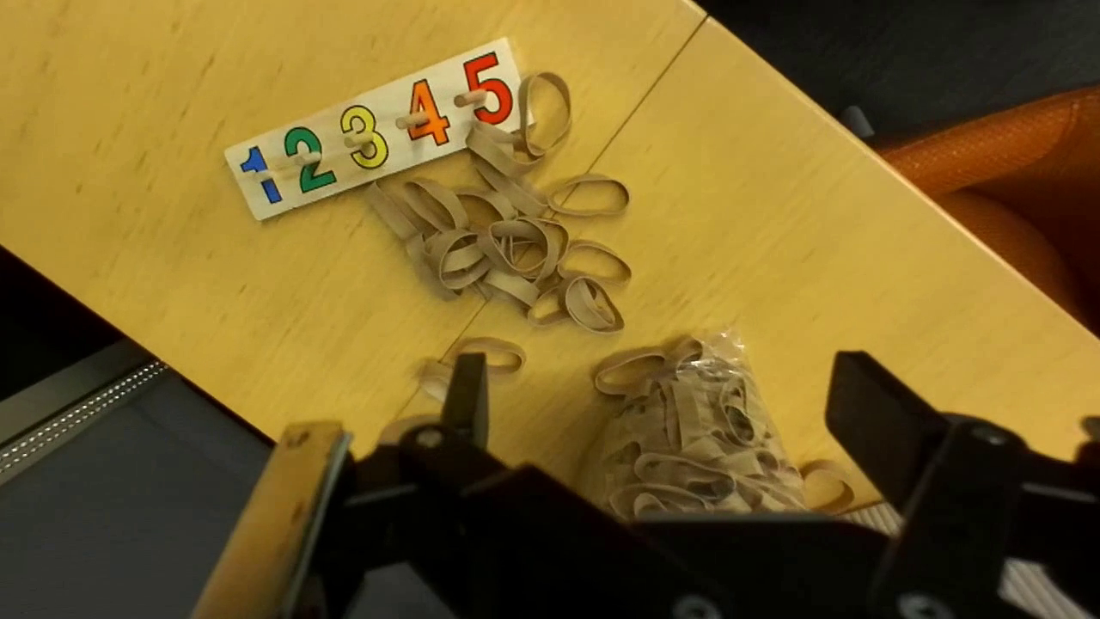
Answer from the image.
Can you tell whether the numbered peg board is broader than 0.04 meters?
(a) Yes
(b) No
a
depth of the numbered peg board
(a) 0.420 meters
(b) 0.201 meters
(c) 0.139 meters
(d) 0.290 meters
a
